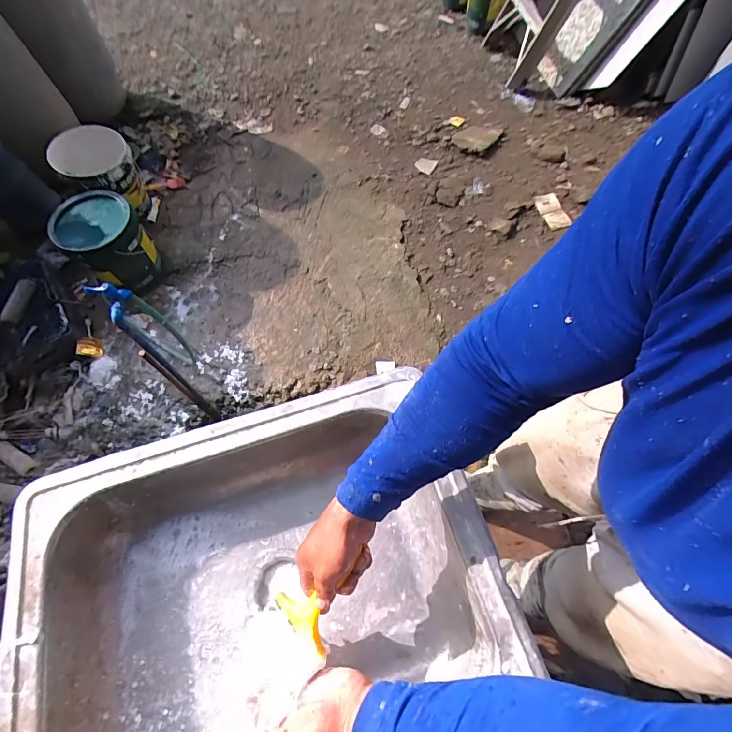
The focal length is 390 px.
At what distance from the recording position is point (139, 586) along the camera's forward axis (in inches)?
23.88

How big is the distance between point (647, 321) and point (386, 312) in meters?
1.478

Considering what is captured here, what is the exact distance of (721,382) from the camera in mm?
199

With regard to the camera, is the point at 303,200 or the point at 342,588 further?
the point at 303,200

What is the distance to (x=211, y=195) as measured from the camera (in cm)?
175.7

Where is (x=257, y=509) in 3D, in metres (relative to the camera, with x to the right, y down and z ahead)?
(-0.187, 0.247, 0.664)

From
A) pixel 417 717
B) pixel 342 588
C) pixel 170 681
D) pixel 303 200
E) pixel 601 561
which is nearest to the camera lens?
pixel 417 717

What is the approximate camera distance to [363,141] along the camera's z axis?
2.063 meters

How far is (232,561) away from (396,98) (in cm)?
250.6

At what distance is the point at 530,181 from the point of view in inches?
79.82

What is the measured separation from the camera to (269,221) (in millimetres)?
1805

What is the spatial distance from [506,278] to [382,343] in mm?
666

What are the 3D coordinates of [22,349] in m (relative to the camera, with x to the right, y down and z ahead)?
(-1.269, -0.060, 1.425)

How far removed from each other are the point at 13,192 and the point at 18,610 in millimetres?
1800

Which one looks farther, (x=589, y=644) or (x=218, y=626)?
(x=589, y=644)

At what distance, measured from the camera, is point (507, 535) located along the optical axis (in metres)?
1.233

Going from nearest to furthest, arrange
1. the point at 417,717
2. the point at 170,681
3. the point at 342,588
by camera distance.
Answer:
1. the point at 417,717
2. the point at 342,588
3. the point at 170,681

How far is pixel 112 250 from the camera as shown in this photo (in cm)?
135.4

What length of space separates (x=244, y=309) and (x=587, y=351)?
1555 millimetres

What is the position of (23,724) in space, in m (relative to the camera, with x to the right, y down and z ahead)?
(-0.398, 0.418, 0.449)

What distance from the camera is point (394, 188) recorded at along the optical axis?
6.530 ft

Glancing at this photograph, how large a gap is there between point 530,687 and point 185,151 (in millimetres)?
2184

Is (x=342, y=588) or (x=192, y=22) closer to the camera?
(x=342, y=588)
